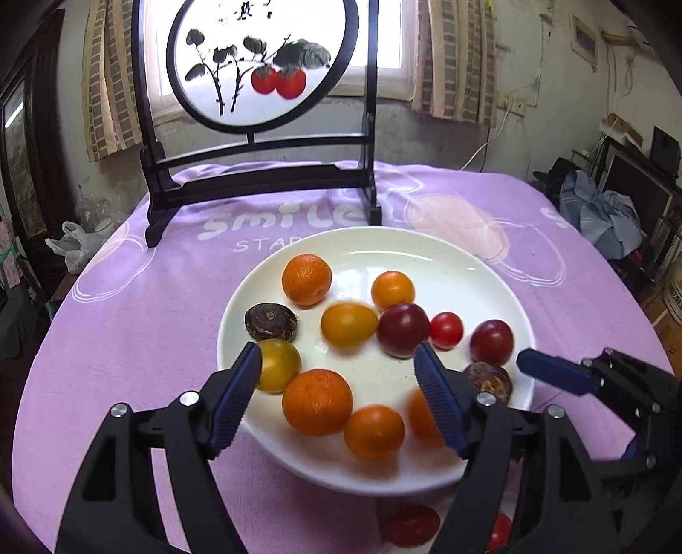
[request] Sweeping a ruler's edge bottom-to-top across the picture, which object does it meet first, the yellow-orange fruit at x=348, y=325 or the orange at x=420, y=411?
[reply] The orange.
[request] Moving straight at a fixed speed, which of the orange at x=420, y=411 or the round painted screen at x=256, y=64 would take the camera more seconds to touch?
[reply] The round painted screen.
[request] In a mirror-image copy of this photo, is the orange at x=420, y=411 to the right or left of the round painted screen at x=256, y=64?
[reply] Left.
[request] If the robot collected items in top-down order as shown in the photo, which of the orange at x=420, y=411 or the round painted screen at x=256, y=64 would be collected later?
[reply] The orange.
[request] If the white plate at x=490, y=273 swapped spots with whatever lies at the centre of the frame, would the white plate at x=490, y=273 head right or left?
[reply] Left.
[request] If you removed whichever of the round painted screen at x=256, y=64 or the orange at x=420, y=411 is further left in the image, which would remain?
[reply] The orange.
